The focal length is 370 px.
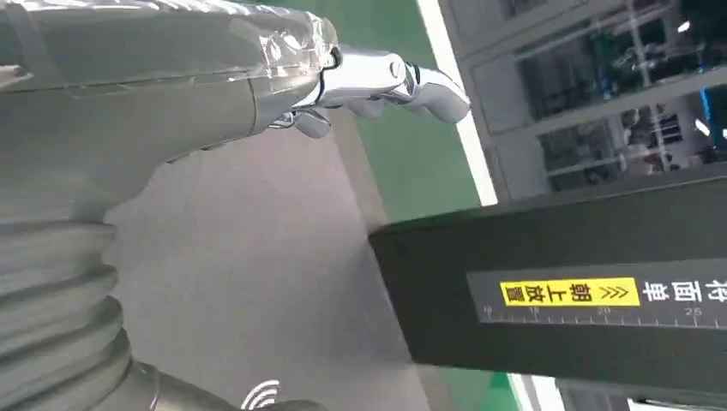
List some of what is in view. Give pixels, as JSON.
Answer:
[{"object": "post", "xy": [566, 283]}]

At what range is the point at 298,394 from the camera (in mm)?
288
